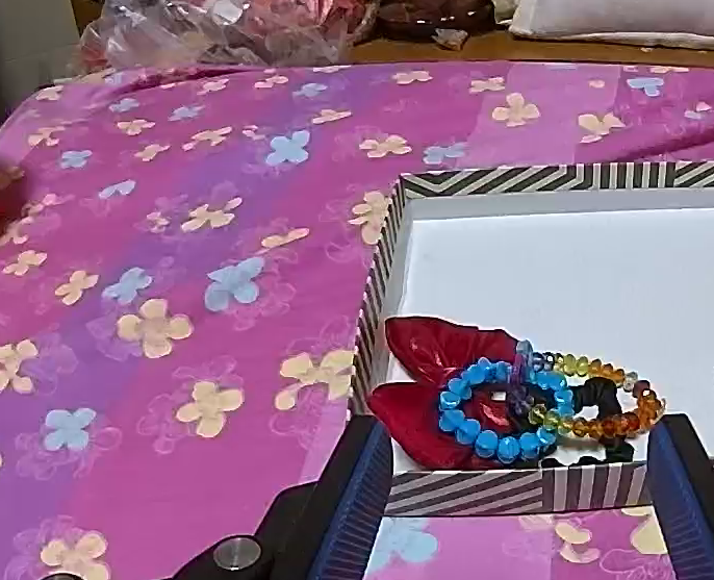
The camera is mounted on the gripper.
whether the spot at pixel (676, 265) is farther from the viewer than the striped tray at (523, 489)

Yep

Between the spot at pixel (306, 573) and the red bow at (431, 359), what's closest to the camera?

spot at pixel (306, 573)

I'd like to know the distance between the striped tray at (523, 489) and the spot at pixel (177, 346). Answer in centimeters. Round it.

23

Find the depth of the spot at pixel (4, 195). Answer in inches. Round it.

23

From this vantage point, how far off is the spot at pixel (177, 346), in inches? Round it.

15

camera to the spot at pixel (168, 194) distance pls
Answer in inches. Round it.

21

